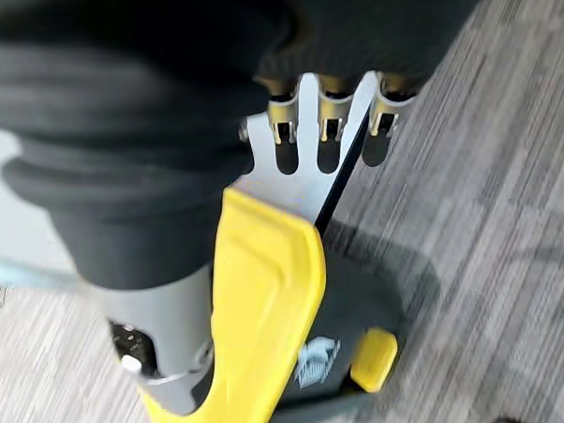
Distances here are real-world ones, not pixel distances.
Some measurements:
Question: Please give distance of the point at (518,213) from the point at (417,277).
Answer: around 225 mm

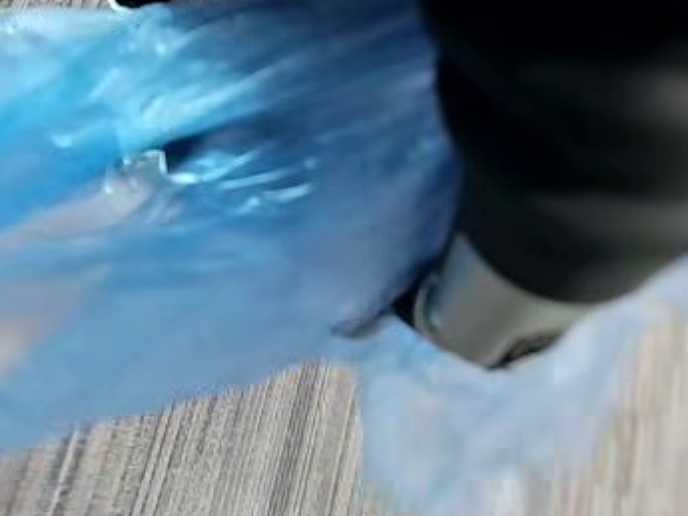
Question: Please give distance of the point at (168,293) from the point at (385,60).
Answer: around 56 mm

